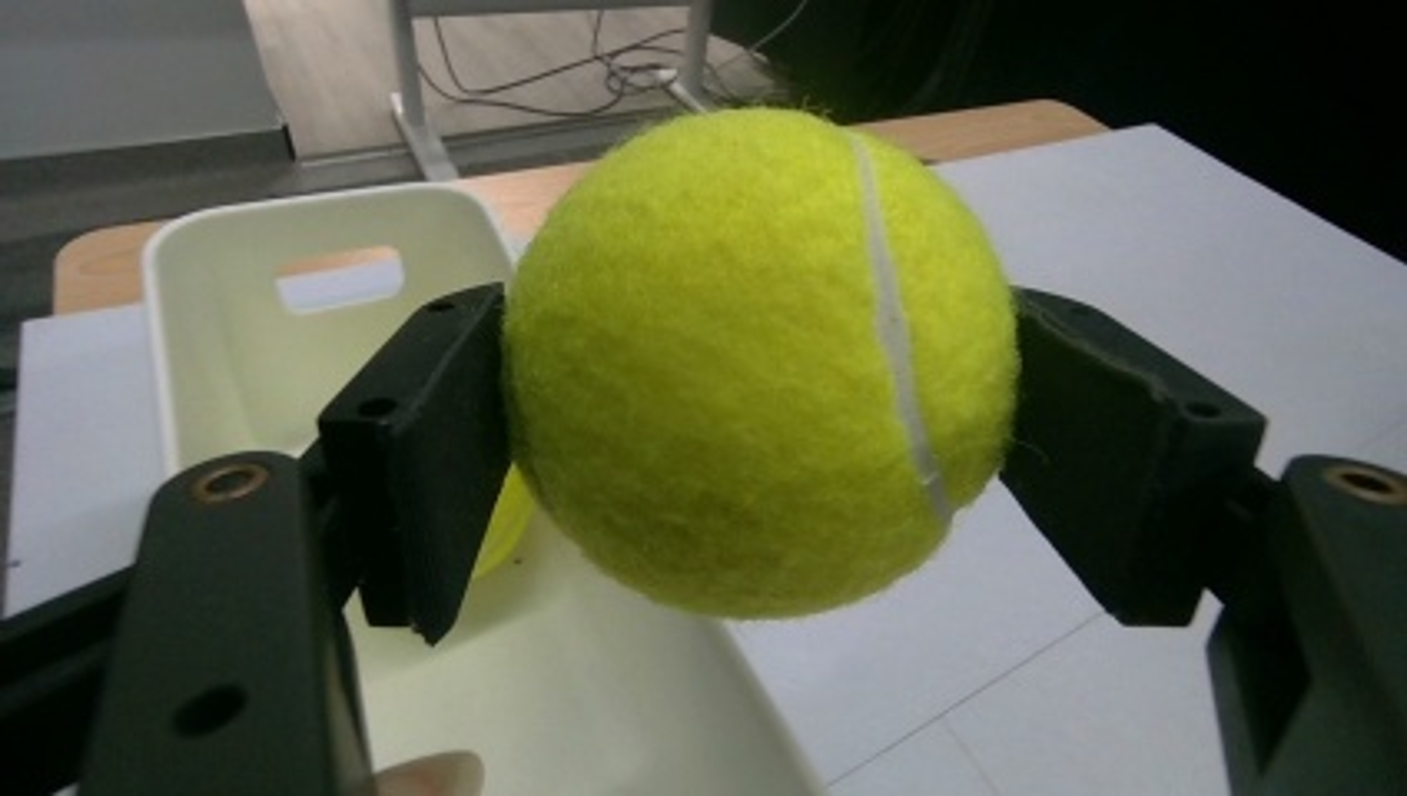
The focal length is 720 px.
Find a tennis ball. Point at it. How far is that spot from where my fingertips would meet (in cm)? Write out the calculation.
Where the fingertips would meet: at (735, 367), depth ≈ 10.8 cm
Tennis ball: at (758, 323), depth ≈ 7.9 cm
Forward = object depth - fingertip depth = 7.9 - 10.8 = -2.9 cm
Right of the fingertips ≈ 0.1 cm
Down from the fingertips ≈ -0.4 cm
Distance = √(forward² + right² + down²) = √((-2.9)² + 0.1² + (-0.4)²) = 2.9 cm
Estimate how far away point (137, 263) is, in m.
0.368
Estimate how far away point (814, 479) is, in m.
0.081
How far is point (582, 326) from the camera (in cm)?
8.6
